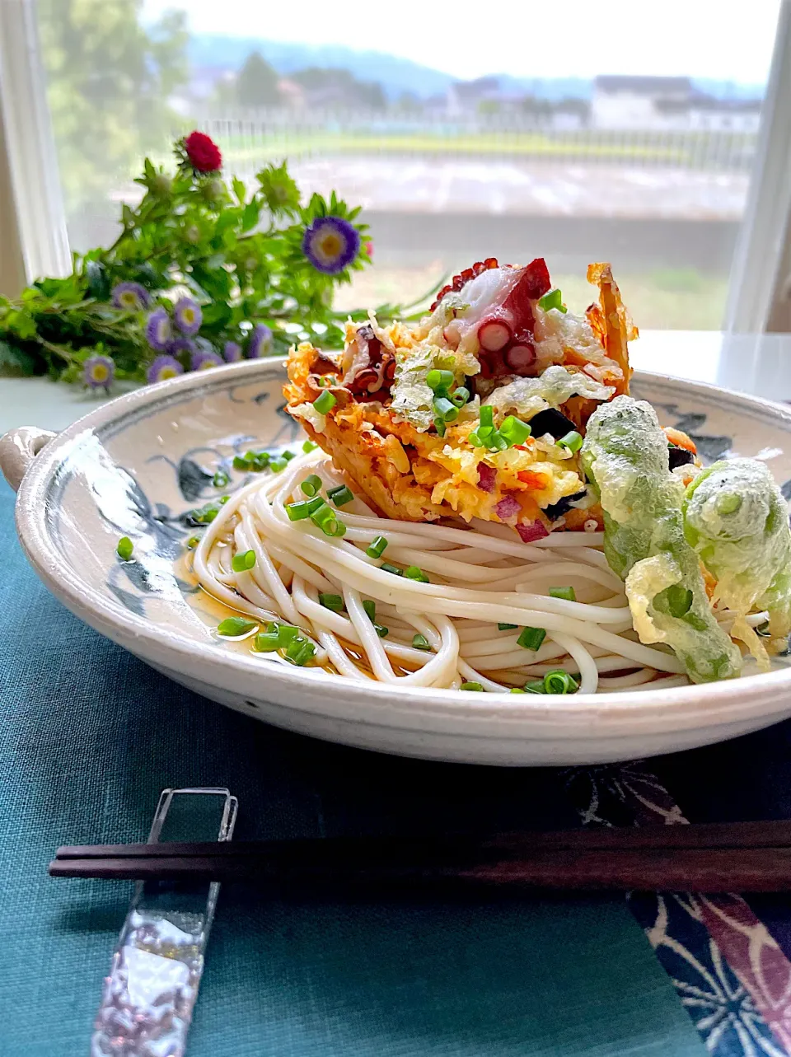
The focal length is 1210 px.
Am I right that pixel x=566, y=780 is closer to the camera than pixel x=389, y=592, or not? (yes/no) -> yes
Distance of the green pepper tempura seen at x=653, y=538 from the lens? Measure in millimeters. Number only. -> 302
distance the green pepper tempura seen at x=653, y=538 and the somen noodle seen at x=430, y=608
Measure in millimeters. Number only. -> 68
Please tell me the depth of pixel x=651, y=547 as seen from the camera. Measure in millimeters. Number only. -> 304
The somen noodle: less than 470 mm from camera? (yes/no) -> yes
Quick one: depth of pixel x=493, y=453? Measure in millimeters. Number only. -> 328
